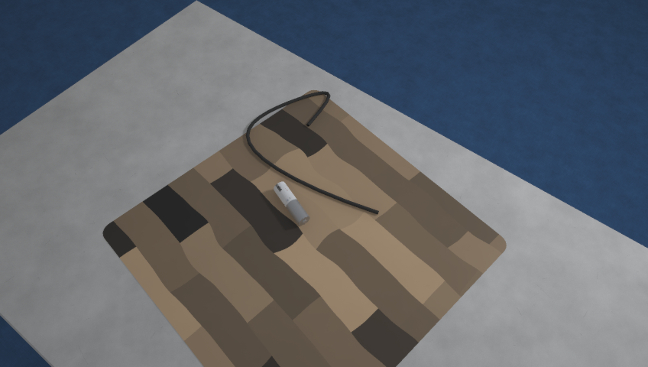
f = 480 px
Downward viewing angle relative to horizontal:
57°
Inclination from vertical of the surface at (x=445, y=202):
90°
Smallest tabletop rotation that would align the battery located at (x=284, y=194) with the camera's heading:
36°
